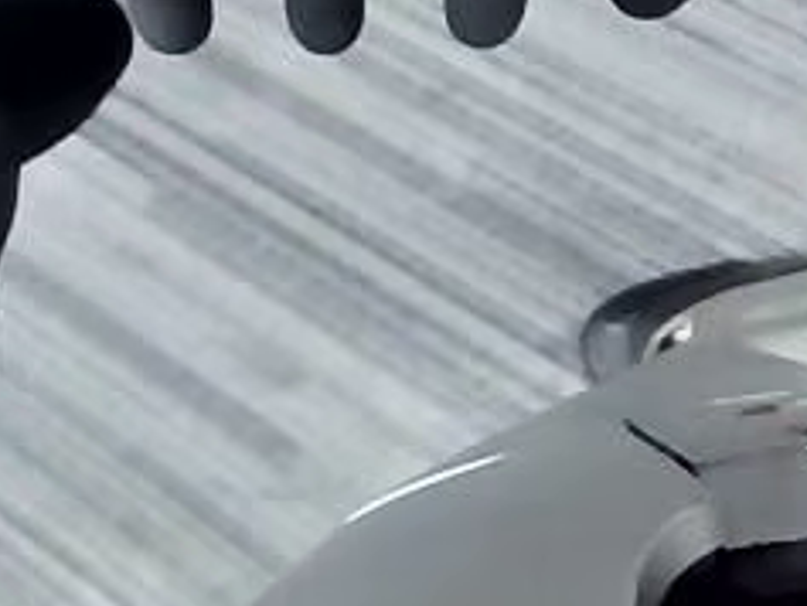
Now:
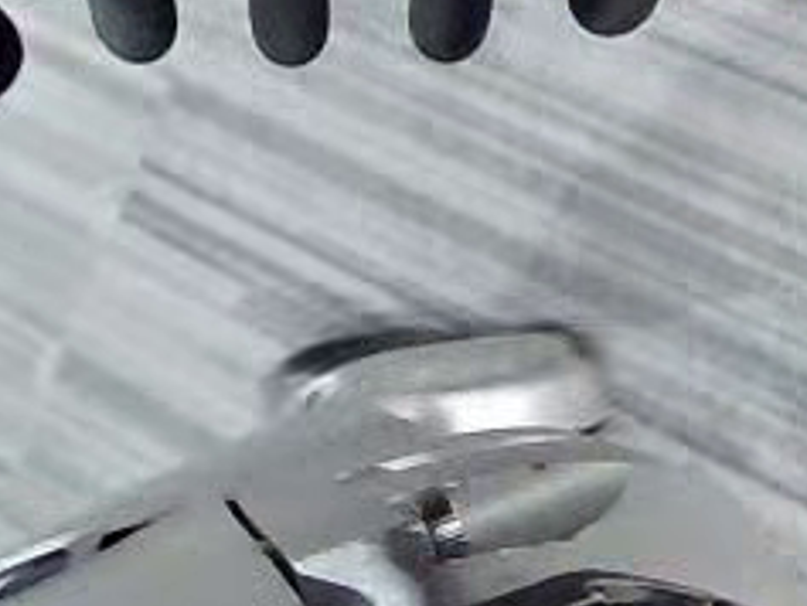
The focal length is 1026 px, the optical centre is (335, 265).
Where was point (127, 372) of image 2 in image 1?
[44, 261]
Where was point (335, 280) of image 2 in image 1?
[237, 185]
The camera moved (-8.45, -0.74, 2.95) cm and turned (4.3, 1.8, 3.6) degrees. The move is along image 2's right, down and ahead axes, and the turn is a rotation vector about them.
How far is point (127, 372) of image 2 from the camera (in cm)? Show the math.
Match in image 1: (44, 261)
Lens distortion: small
Without the rotation = (44, 261) rotated by (-4.3, -1.8, -3.6) degrees = (11, 358)
Disparity in x = 11 - 127 = -116 px
Pixels from centre = 11 - 335 = -324 px
Depth = (focal length · move right - pixels from centre · move ahead) / disparity = (1026 · (-8.45) - (-324) · 2.95) / (-116) = (-8669.7 - (-955.8)) / (-116) = -7713.9 / (-116) = 66.5 cm
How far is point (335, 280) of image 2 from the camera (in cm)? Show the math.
Match in image 1: (237, 185)
Lens distortion: small
Without the rotation = (237, 185) rotated by (-4.3, -1.8, -3.6) degrees = (202, 269)
Disparity in x = 202 - 335 = -133 px
Pixels from centre = 202 - 335 = -133 px
Depth = (focal length · move right - pixels from centre · move ahead) / disparity = (1026 · (-8.45) - (-133) · 2.95) / (-133) = (-8669.7 - (-392.35)) / (-133) = -8277.35 / (-133) = 62.2 cm
